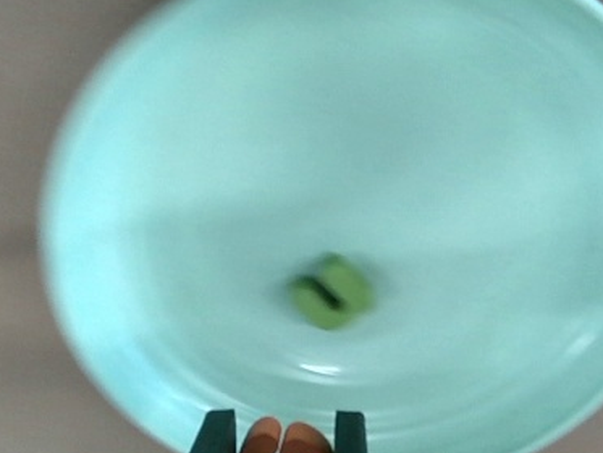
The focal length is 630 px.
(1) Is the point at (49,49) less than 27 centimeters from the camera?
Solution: yes
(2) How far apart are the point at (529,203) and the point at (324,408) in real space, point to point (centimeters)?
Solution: 11.0 centimeters
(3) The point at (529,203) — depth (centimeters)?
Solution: 20.7 centimeters
